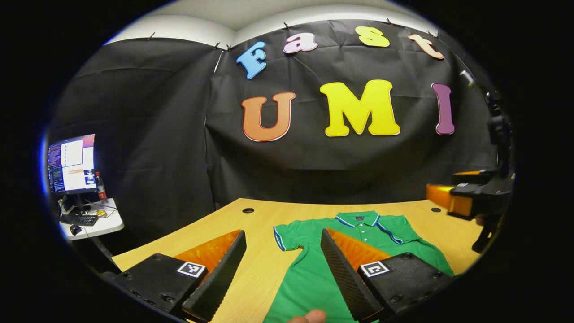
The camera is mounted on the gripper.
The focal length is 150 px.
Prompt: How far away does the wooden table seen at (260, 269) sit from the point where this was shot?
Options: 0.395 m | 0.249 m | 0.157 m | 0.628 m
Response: 0.249 m

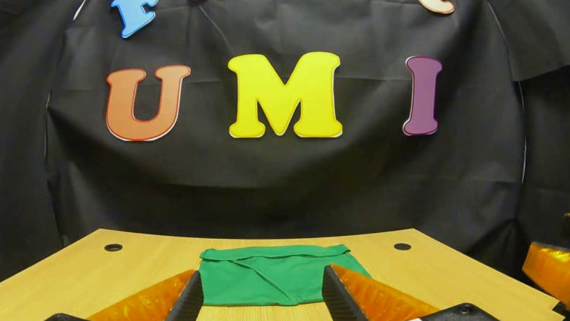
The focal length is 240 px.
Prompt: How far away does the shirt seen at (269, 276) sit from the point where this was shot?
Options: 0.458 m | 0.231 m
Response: 0.458 m

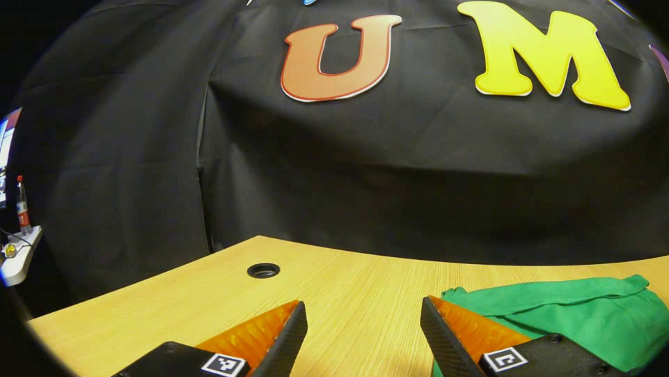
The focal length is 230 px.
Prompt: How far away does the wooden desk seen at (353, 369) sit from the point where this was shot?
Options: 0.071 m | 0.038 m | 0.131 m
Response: 0.131 m

